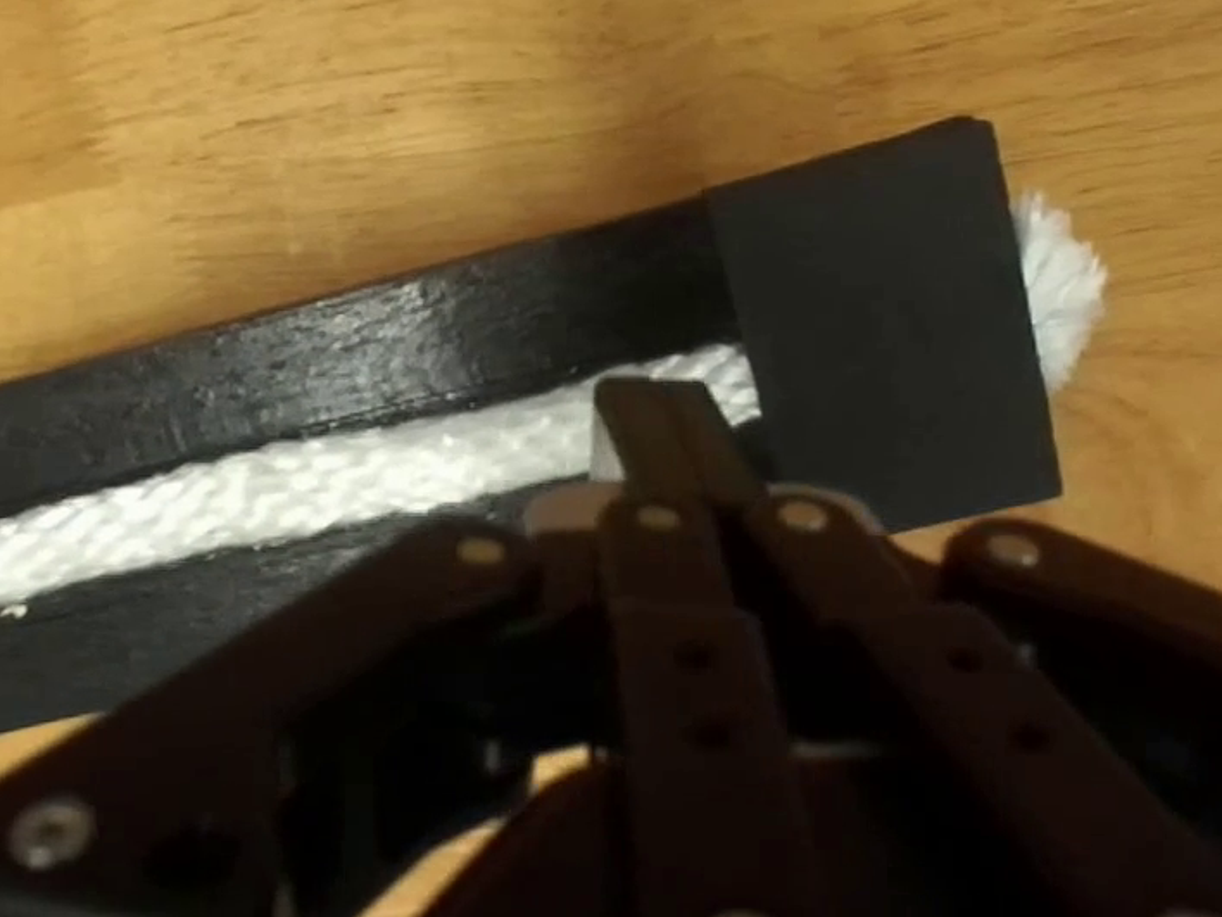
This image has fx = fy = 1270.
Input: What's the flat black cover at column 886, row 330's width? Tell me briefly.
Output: Approximately 49 millimeters.
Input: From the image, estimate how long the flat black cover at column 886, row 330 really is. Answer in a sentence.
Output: I'd say 69 millimeters.
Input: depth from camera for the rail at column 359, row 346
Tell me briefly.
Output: Depth: 235 millimeters.
